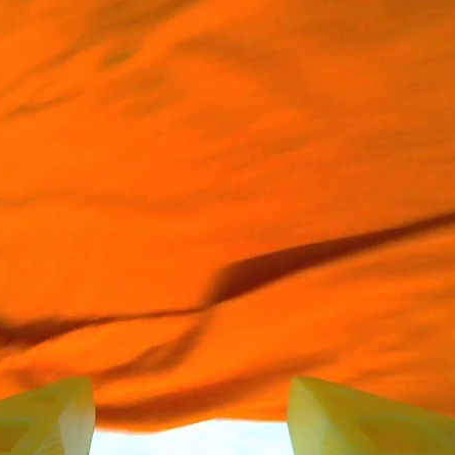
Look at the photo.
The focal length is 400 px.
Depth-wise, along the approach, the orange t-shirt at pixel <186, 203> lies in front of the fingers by 140 mm.
